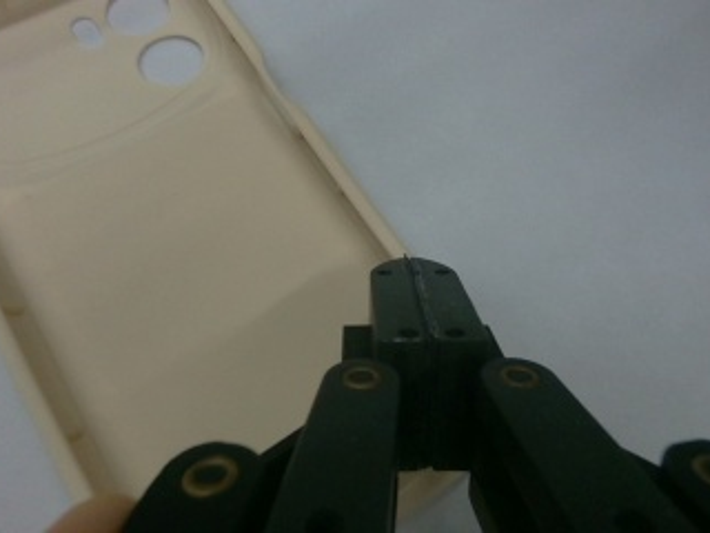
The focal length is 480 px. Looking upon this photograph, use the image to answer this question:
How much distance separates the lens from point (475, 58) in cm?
14.5

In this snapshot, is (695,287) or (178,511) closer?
(178,511)

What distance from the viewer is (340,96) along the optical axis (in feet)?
0.455

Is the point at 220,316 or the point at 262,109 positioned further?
the point at 262,109

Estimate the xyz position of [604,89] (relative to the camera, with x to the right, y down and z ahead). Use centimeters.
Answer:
(7.6, -5.4, 14.3)

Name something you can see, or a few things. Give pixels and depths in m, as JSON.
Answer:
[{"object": "case", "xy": [156, 243], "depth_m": 0.108}]

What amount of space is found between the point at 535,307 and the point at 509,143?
0.158ft

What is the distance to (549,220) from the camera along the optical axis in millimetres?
128

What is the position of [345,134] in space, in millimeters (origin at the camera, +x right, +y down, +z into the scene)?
(-3, -37, 135)

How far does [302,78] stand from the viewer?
14.0cm

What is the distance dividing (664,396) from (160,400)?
115mm

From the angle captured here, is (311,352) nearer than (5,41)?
Yes

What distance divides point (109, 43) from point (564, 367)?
0.502ft

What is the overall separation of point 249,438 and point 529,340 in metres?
0.069

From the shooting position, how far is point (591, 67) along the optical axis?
0.478 ft

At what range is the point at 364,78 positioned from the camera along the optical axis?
0.141 m

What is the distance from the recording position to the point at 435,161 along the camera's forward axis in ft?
0.436

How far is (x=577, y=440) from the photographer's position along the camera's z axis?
5.2 centimetres
